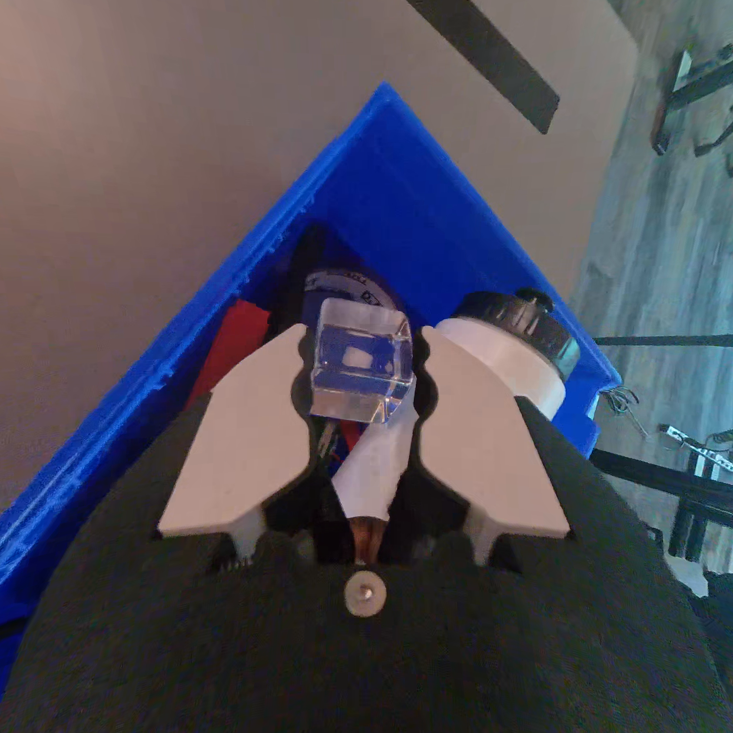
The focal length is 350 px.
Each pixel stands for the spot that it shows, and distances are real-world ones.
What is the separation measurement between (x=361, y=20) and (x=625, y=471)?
150.6 cm

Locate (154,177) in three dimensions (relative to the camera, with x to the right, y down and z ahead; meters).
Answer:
(-0.119, -0.106, 0.191)

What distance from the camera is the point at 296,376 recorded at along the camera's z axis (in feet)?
0.326

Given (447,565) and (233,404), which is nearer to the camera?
(447,565)

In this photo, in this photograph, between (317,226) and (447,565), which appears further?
(317,226)

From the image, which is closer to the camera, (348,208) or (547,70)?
(348,208)

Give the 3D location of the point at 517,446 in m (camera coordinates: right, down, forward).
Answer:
(0.034, 0.018, 0.079)

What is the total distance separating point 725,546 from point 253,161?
318.0cm

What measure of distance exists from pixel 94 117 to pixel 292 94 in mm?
114

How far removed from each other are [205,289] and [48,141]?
0.148 m

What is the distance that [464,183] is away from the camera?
0.159 meters

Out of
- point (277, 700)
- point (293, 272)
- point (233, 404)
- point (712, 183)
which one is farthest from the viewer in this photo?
point (712, 183)

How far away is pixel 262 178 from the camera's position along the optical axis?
216 millimetres

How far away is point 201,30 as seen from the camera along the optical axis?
7.70 inches

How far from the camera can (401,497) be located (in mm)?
145

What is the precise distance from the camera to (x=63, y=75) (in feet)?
0.558

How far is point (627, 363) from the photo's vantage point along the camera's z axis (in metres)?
1.662

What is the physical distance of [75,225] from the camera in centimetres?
17.7

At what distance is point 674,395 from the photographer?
6.118ft

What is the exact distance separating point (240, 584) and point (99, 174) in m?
0.222

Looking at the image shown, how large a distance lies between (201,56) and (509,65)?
26.1cm

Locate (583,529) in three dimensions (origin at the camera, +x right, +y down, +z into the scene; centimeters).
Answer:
(3.9, 2.9, 6.4)

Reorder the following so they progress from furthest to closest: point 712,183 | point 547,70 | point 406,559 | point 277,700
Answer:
point 712,183
point 547,70
point 406,559
point 277,700
